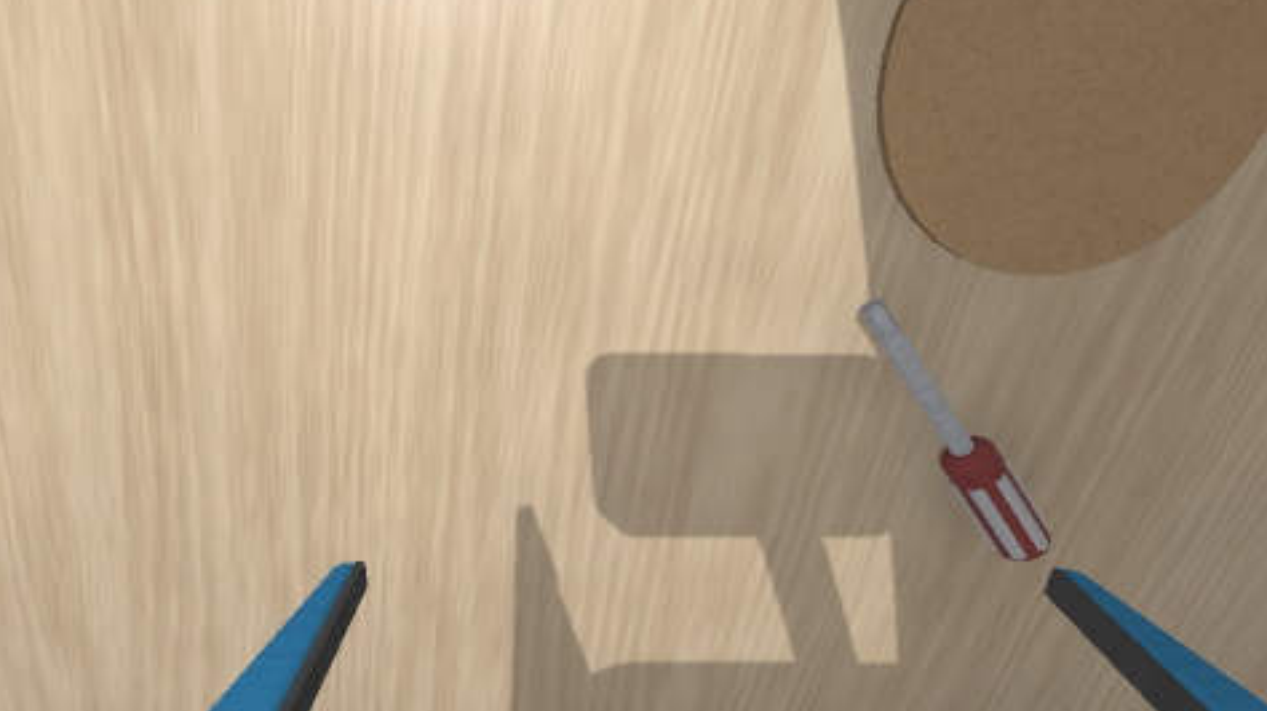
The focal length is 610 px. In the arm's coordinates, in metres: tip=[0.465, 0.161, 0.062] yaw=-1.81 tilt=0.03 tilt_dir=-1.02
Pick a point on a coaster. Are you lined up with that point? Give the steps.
Coaster: at (1083, 52)
Where the gripper would land: (642, 361)
Error right in the picture: about 0.106 m
Error up in the picture: about 0.085 m
Picture right, in the arm's axes = (cos(yaw), sin(yaw)) = (cos(-1.81), sin(-1.81)) = (-0.237, -0.972)
Picture up, in the arm's axes = (-sin(yaw), cos(yaw)) = (0.972, -0.237)
Move = error right * picture right + error up * picture up = 0.106 * (-0.237, -0.972) + 0.085 * (0.972, -0.237) = (0.057, -0.123) m
Target = tip + move = (0.465, 0.161) + (0.057, -0.123) = (0.522, 0.038) m
Length of the move = sqrt(0.057^2 + (-0.123)^2) = 0.136 m
Lined up (within 0.02 m)? 0.136 >= 0.02, so no
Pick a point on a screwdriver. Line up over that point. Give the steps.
Screwdriver: at (966, 455)
Where the gripper would land: (642, 361)
Error right in the picture: about 0.096 m
Error up in the picture: about -0.025 m
Picture right, in the arm's axes = (cos(yaw), sin(yaw)) = (cos(-1.81), sin(-1.81)) = (-0.237, -0.972)
Picture up, in the arm's axes = (-sin(yaw), cos(yaw)) = (0.972, -0.237)
Move = error right * picture right + error up * picture up = 0.096 * (-0.237, -0.972) + (-0.025) * (0.972, -0.237) = (-0.047, -0.087) m
Target = tip + move = (0.465, 0.161) + (-0.047, -0.087) = (0.418, 0.074) m
Length of the move = sqrt((-0.047)^2 + (-0.087)^2) = 0.099 m
Lined up before moving (within 0.02 m)? 0.099 >= 0.02, so no
